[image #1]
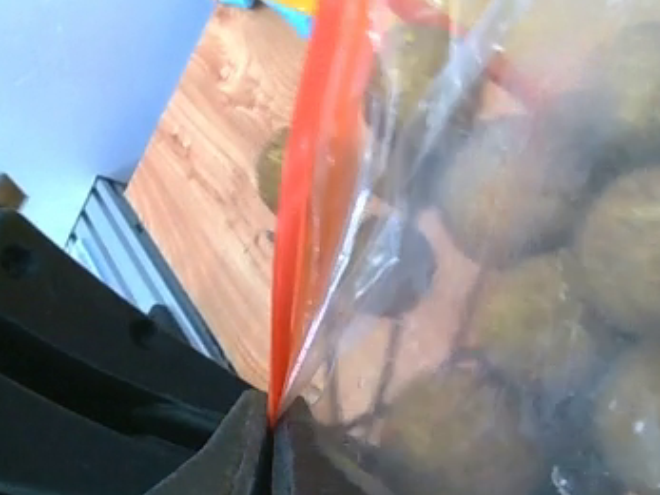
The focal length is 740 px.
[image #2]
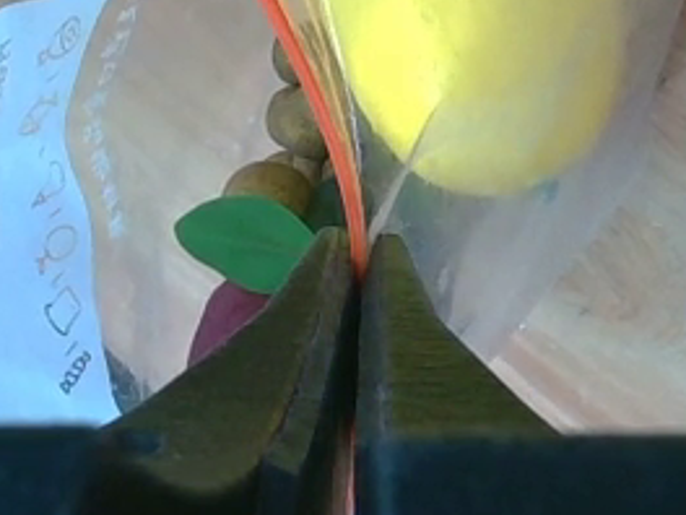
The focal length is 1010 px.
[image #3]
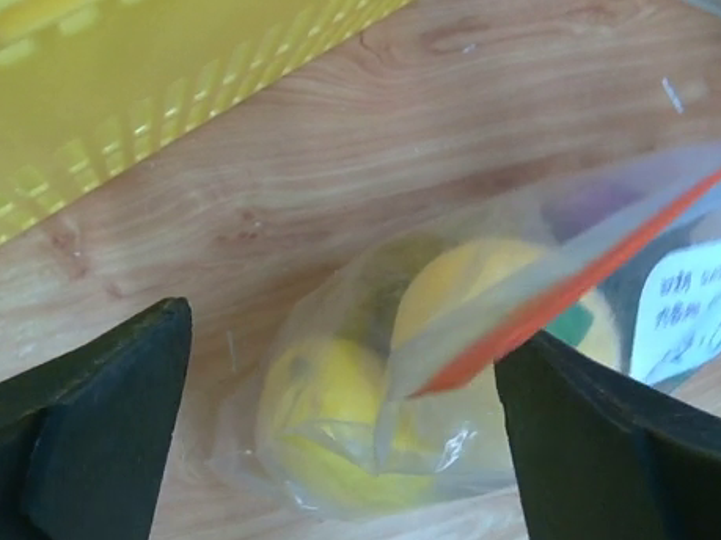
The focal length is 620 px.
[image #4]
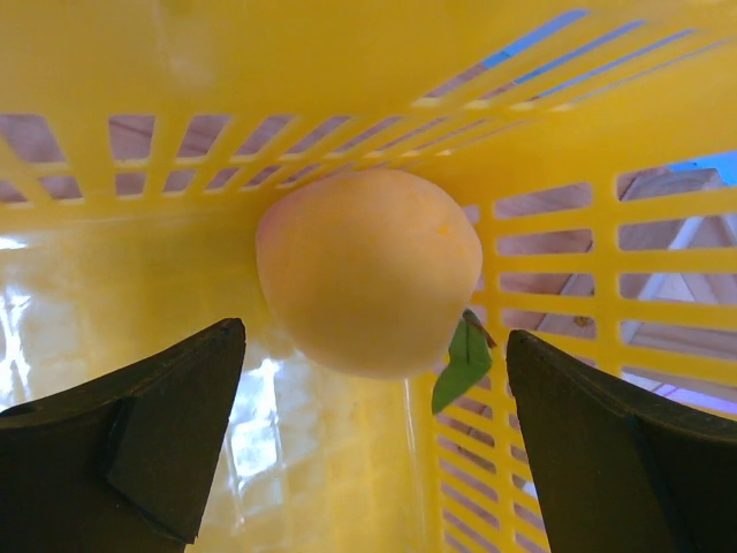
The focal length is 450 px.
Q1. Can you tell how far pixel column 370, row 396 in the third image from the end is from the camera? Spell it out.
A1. nine centimetres

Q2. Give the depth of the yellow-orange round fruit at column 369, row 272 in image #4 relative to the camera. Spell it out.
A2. fifteen centimetres

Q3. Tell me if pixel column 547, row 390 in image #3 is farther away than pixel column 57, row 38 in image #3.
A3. nope

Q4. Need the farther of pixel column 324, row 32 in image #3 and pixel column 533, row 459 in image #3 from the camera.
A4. pixel column 324, row 32 in image #3

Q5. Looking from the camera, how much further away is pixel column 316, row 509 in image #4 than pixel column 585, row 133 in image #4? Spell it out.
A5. eight centimetres

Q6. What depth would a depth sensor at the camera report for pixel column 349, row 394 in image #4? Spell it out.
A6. twenty-two centimetres

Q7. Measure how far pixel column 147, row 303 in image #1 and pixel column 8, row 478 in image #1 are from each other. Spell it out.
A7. fifty-six centimetres

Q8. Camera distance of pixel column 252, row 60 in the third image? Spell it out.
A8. twenty-six centimetres

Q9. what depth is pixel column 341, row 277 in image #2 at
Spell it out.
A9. thirteen centimetres

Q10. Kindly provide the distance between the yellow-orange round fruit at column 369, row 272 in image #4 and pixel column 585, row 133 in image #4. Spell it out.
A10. eight centimetres

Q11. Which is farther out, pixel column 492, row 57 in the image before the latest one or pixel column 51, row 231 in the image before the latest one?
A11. pixel column 492, row 57 in the image before the latest one

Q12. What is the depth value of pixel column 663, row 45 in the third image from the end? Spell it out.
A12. thirty-two centimetres

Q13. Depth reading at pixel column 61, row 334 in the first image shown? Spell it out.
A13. fifteen centimetres

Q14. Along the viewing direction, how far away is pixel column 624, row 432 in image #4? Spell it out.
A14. eight centimetres

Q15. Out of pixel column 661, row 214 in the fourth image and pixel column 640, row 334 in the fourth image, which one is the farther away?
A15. pixel column 640, row 334 in the fourth image

